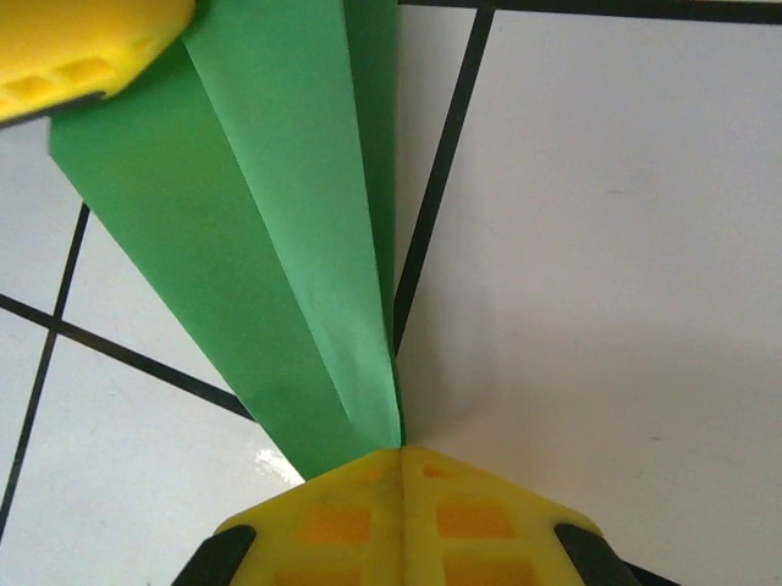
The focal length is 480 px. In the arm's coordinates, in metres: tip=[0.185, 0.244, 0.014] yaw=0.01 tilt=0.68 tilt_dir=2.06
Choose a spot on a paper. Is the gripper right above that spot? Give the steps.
Paper: at (293, 244)
Where the gripper would land: (410, 469)
Offset right in the image ≈ -0.021 m
Offset up in the image ≈ 0.046 m
Image right, in the arm's axes = (cos(yaw), sin(yaw)) = (cos(0.01), sin(0.01)) = (1.000, 0.010)
Image up, in the arm's axes = (-sin(yaw), cos(yaw)) = (-0.010, 1.000)
Move = offset right * image right + offset up * image up = -0.021 * (1.000, 0.010) + 0.046 * (-0.010, 1.000) = (-0.021, 0.046) m
New position = tip + move = (0.185, 0.244) + (-0.021, 0.046) = (0.164, 0.290) m
Length of the move = sqrt((-0.021)^2 + 0.046^2) = 0.051 m
Lined up (within 0.02 m)? 0.051 >= 0.02, so no
